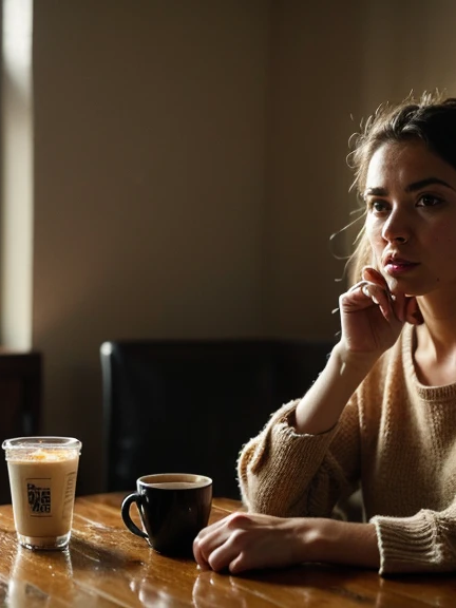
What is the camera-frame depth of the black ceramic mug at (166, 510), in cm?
113.4
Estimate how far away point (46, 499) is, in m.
1.130
